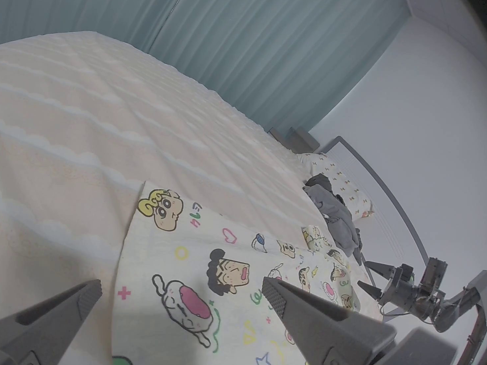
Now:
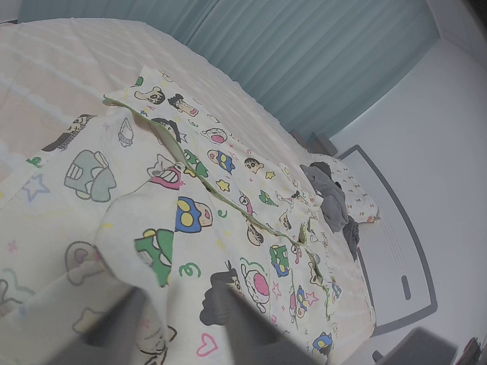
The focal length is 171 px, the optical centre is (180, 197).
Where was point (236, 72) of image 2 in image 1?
[207, 77]
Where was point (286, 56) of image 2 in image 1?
[260, 53]
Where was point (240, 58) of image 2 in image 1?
[211, 61]
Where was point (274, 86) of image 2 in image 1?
[249, 86]
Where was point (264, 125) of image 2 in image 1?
[264, 153]
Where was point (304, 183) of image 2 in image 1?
[316, 217]
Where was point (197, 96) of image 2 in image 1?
[206, 165]
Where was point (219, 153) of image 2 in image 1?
hidden
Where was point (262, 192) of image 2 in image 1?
hidden
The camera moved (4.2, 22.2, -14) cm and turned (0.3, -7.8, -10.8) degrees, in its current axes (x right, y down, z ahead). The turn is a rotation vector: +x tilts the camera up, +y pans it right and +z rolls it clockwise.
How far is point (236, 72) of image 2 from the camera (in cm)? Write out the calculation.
In image 1: (207, 77)
Lens distortion: too large to triangulate
Depth ≈ 115.5 cm
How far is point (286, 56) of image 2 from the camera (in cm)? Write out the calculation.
In image 1: (260, 53)
Lens distortion: too large to triangulate
Depth ≈ 97.4 cm
